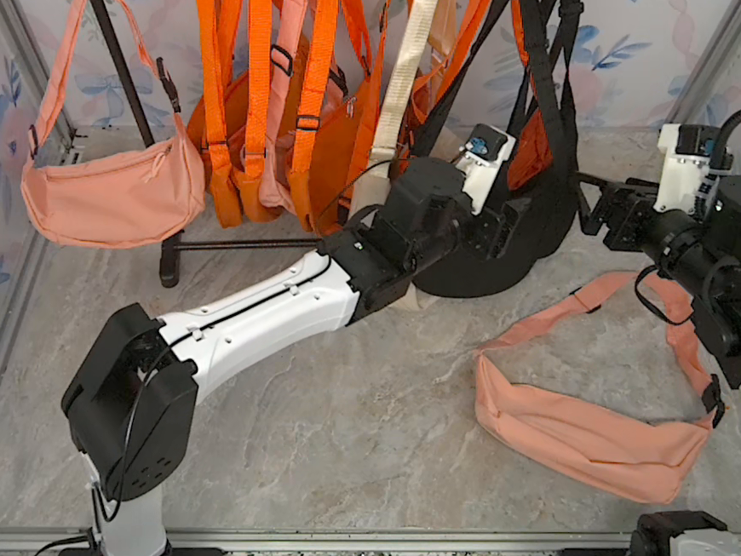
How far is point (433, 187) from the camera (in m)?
0.60
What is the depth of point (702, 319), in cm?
55.7
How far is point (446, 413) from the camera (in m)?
0.89
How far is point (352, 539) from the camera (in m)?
0.81
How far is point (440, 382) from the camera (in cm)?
91.9
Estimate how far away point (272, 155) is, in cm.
90.1
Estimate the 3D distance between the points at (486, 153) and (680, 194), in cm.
20.0
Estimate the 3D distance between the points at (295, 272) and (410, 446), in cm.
42.2
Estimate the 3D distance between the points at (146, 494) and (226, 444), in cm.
37.5
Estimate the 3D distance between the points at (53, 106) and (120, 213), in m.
0.20
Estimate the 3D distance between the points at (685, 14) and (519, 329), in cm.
60.9
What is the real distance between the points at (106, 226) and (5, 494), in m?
0.37
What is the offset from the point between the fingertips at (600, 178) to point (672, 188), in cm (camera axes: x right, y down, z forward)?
3.2, 1.3, -10.1
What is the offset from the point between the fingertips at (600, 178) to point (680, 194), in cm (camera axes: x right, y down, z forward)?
4.0, 2.0, -10.0
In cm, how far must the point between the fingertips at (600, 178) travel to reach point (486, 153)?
18.2
